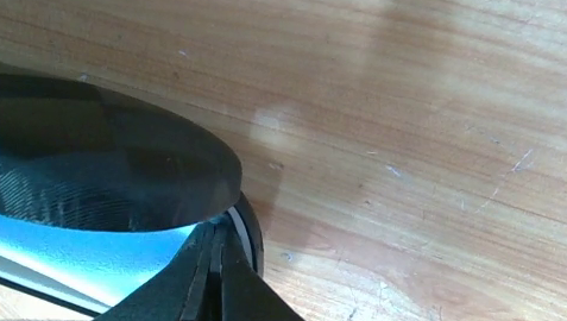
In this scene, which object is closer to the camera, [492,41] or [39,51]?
[492,41]

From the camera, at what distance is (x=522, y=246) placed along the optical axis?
140 mm

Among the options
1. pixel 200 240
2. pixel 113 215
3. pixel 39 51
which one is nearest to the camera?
pixel 113 215

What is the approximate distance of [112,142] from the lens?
109 millimetres

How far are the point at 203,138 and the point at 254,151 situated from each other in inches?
0.75

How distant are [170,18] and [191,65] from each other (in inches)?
0.54

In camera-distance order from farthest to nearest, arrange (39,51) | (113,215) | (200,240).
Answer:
(39,51), (200,240), (113,215)

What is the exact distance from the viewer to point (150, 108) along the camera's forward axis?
0.131m

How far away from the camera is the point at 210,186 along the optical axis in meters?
0.123

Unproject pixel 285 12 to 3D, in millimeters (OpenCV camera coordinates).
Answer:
(0, -36, 125)

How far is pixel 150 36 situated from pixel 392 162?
74 mm

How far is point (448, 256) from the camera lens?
147mm

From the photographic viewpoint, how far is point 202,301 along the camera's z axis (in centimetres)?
8.7

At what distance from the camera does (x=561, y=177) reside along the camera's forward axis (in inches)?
5.05

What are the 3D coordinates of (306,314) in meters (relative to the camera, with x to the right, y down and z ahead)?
(0.007, 0.052, 0.174)

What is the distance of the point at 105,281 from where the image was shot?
170mm

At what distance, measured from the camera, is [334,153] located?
0.141 m

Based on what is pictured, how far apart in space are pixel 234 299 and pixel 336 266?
0.250ft

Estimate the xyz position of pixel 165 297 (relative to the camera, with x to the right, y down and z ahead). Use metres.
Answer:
(-0.021, 0.024, 0.088)

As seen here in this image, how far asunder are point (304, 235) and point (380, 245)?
0.89 inches

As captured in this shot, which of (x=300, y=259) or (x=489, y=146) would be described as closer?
(x=489, y=146)

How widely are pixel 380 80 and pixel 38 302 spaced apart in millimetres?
179

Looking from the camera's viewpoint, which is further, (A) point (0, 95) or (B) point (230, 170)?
(B) point (230, 170)
